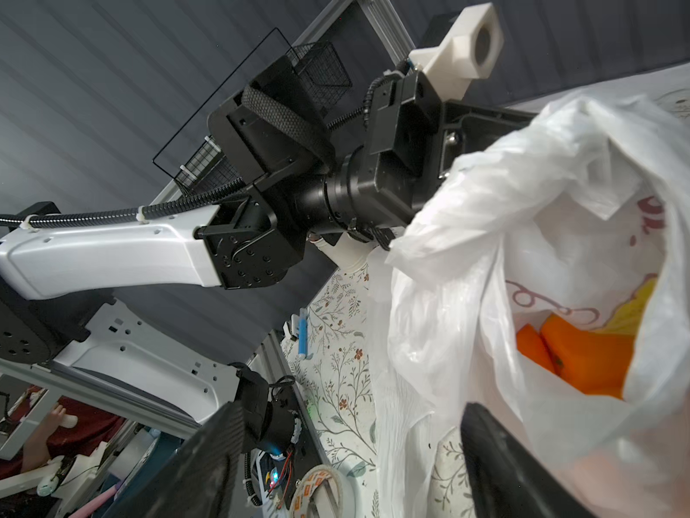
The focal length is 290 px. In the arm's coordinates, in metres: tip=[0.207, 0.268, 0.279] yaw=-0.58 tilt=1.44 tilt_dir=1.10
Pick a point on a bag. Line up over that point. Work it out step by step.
Bag: at (659, 186)
Going straight down, the gripper lands: below the picture
Offset right in the picture ≈ 0.108 m
Offset up in the picture ≈ 0.035 m
Picture right, in the arm's axes = (cos(yaw), sin(yaw)) = (cos(-0.58), sin(-0.58)) = (0.836, -0.548)
Picture up, in the arm's axes = (-sin(yaw), cos(yaw)) = (0.548, 0.836)
Move = offset right * picture right + offset up * picture up = 0.108 * (0.836, -0.548) + 0.035 * (0.548, 0.836) = (0.109, -0.030) m
Target = tip + move = (0.207, 0.268) + (0.109, -0.030) = (0.316, 0.238) m
Distance to move = sqrt(0.109^2 + (-0.030)^2) = 0.113 m
Lined up already (within 0.02 m)? 0.113 >= 0.02, so no
